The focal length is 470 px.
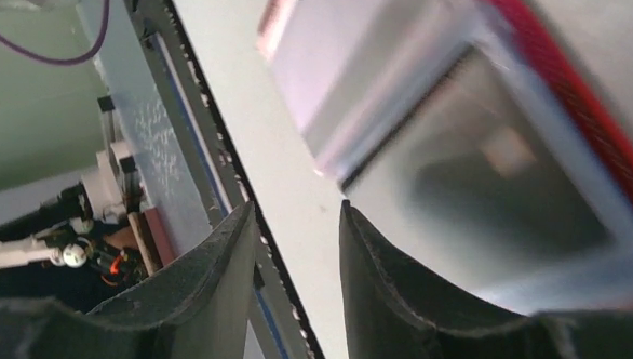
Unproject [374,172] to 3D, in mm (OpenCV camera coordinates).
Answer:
(19, -2, 159)

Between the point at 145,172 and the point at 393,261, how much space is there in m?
0.688

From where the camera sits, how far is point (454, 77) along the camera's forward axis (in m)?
0.116

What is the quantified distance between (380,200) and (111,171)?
101.7 centimetres

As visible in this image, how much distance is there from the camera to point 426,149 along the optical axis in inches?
5.23

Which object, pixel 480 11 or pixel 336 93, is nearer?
pixel 480 11

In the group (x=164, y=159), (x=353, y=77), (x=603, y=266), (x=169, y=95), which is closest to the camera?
(x=603, y=266)

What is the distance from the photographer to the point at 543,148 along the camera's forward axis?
0.102 m

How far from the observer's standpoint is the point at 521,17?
0.345 ft

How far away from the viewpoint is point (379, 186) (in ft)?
0.522

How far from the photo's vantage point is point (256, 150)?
0.931 feet

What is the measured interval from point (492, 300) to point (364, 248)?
49 millimetres

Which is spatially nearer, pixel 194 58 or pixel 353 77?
pixel 353 77

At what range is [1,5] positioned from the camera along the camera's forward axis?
0.737 meters

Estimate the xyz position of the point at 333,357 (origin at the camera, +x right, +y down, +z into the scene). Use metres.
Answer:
(0.010, 0.106, 0.283)

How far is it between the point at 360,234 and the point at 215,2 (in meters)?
0.204

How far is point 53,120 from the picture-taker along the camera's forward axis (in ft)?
5.536

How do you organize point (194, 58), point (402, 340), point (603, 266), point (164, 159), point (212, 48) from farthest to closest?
point (164, 159)
point (194, 58)
point (212, 48)
point (603, 266)
point (402, 340)

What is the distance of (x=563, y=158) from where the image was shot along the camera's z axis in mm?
99

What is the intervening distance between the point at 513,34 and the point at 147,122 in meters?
0.529

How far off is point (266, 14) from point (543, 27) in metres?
0.119

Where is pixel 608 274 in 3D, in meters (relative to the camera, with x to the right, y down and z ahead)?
(0.060, 0.019, 0.098)

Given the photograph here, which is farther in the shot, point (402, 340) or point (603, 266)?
point (603, 266)
